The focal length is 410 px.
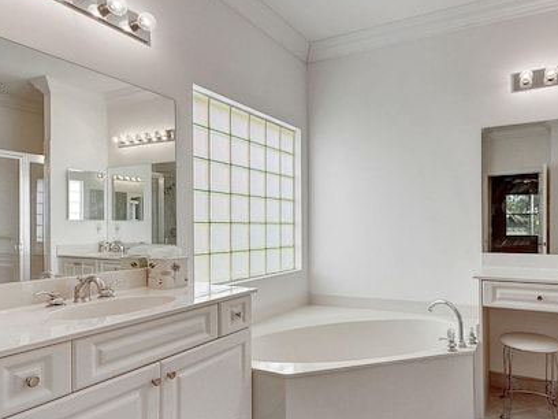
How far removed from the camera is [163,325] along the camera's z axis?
1.62m

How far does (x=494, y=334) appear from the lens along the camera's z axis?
2793 mm

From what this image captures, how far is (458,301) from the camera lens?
9.39ft

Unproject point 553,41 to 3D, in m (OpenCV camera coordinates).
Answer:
(1.87, -1.15, 2.54)

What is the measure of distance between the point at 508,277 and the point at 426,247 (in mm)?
784

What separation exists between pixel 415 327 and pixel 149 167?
2.07 metres

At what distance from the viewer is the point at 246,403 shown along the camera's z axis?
2016 millimetres

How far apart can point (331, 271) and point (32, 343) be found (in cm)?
255

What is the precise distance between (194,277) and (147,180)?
0.75 meters

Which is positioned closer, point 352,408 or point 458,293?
point 352,408

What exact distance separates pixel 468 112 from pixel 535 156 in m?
0.57

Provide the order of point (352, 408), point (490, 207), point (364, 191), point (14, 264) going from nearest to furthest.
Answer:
point (14, 264)
point (352, 408)
point (490, 207)
point (364, 191)

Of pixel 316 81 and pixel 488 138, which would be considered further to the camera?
pixel 316 81

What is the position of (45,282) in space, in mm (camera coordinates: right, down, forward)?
(-917, 294, 1793)

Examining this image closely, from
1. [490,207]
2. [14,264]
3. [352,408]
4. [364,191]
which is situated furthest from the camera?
[364,191]

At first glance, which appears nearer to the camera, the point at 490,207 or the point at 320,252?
the point at 490,207

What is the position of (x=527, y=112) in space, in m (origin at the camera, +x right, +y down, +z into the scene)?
(1.75, -0.68, 2.65)

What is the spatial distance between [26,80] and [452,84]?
8.51 feet

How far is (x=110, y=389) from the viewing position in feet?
4.66

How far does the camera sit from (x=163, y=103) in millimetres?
2284

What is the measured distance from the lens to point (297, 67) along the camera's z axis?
137 inches

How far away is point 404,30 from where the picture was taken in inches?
121

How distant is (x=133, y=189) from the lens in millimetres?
2145
